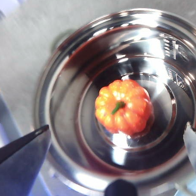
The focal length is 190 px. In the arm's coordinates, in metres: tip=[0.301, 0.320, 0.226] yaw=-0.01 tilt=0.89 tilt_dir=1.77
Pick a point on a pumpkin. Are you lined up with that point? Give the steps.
Pumpkin: at (123, 106)
Spot straight below the gripper: (149, 168)
Error right in the picture ≈ -0.017 m
Error up in the picture ≈ 0.063 m
Picture right, in the arm's axes = (cos(yaw), sin(yaw)) = (cos(-0.01), sin(-0.01)) = (1.000, -0.010)
Picture up, in the arm's axes = (-sin(yaw), cos(yaw)) = (0.010, 1.000)
Move = error right × picture right + error up × picture up = -0.017 × (1.000, -0.010) + 0.063 × (0.010, 1.000) = (-0.016, 0.063) m
Target = tip + move = (0.301, 0.320) + (-0.016, 0.063) = (0.285, 0.383) m
Length of the move = √((-0.016)² + 0.063²) = 0.065 m
Lined up (within 0.02 m)? 0.065 ≥ 0.02, so no
